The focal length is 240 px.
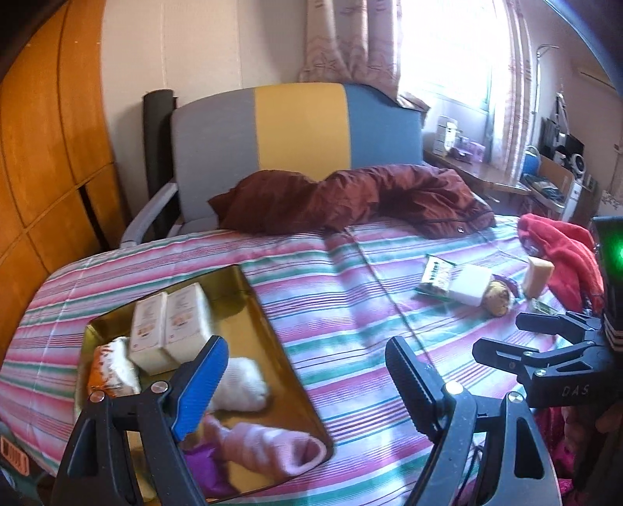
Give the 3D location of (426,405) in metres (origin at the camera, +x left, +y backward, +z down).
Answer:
(-0.040, -0.063, 0.044)

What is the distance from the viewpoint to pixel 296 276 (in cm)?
37.6

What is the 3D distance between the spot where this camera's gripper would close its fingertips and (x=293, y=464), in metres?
0.11

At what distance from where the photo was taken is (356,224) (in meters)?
0.49

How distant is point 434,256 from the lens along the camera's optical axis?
41.8cm

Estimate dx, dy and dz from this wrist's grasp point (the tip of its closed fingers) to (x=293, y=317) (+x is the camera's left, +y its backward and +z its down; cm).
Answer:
(1.7, -18.4, 2.7)

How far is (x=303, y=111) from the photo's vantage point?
80.9 cm

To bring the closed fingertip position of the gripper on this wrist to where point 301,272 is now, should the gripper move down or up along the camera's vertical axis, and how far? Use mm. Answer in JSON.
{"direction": "up", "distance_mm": 34}

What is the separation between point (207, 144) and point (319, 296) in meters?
0.85

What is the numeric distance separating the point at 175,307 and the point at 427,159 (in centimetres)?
140.8

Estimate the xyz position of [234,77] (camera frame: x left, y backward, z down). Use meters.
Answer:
(0.347, -0.843, -0.945)

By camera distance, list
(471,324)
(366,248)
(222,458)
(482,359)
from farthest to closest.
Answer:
(366,248)
(471,324)
(222,458)
(482,359)

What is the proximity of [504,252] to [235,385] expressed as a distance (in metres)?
0.61

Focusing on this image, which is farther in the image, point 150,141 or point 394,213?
point 150,141

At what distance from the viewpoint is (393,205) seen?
1.678 feet

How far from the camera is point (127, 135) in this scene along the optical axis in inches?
34.58

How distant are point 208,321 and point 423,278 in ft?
1.03

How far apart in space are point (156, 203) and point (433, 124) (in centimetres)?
140.7

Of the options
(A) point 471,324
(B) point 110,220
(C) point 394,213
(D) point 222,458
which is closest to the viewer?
(D) point 222,458

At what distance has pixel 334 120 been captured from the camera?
0.83 meters

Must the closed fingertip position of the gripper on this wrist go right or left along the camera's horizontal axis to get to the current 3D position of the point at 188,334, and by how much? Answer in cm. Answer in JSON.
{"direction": "left", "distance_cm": 12.7}

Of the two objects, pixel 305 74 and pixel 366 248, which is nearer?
pixel 366 248

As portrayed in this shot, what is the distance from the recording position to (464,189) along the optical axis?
483 millimetres

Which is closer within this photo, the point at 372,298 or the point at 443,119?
the point at 372,298

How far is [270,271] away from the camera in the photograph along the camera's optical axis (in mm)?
385

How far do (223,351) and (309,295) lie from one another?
9.62 inches

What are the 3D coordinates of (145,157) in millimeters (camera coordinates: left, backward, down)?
(760, -854, -543)
